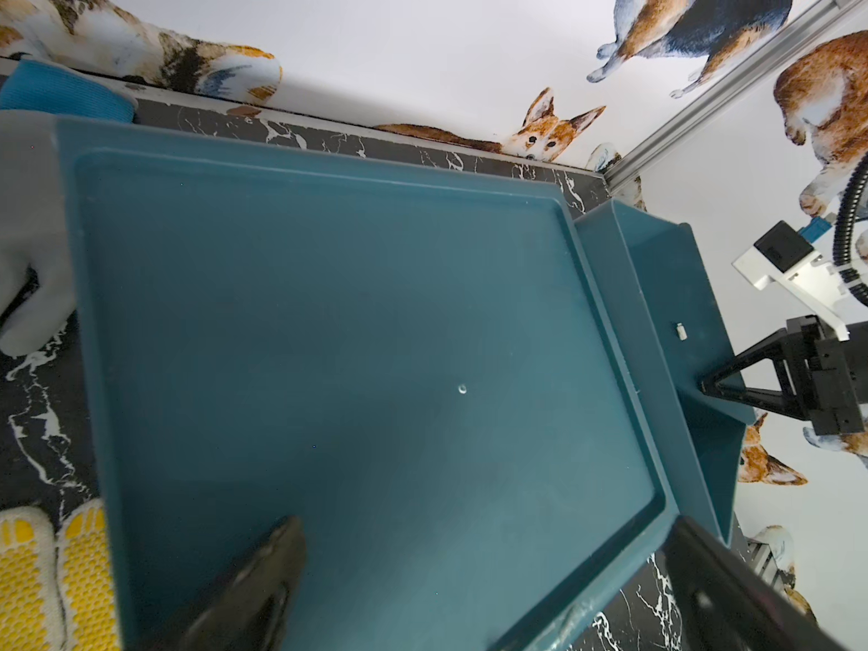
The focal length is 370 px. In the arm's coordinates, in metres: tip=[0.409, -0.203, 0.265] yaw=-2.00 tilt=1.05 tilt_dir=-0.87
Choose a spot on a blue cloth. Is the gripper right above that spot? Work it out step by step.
Blue cloth: pixel (59, 92)
Spot straight below the gripper: (431, 531)
Error right in the image ≈ -0.205 m
Error up in the image ≈ 0.259 m
Image right, in the arm's axes = (cos(yaw), sin(yaw)) = (cos(-2.00), sin(-2.00)) = (-0.416, -0.909)
Image up, in the arm's axes = (-sin(yaw), cos(yaw)) = (0.909, -0.416)
Move = error right · image right + error up · image up = -0.205 · (-0.416, -0.909) + 0.259 · (0.909, -0.416) = (0.321, 0.079) m
Target = tip + move = (0.409, -0.203) + (0.321, 0.079) = (0.730, -0.124) m
Length of the move = √(0.321² + 0.079²) = 0.331 m
Lined up (within 0.02 m)? 0.331 ≥ 0.02, so no
